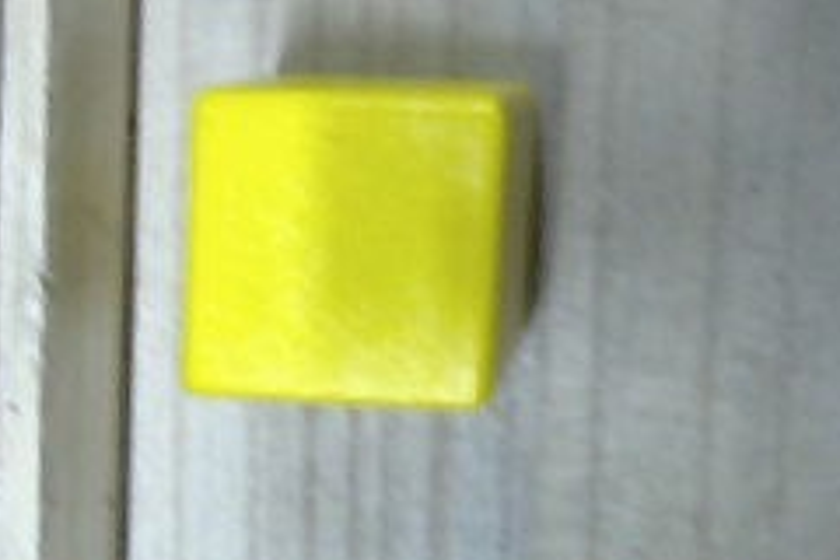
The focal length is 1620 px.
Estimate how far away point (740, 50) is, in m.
0.284
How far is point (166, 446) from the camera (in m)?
0.300
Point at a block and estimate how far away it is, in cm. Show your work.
Location: (362, 208)
Edge pixels: (351, 404), (365, 83)
Span in pixels = √((365 - 351)² + (404 - 83)²) = 321 px
Real span ≈ 4.9 cm
Depth = focal length · real span / span in pixels = 1620 · 4.9 / 321 = 24.7 cm
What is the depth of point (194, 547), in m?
0.302
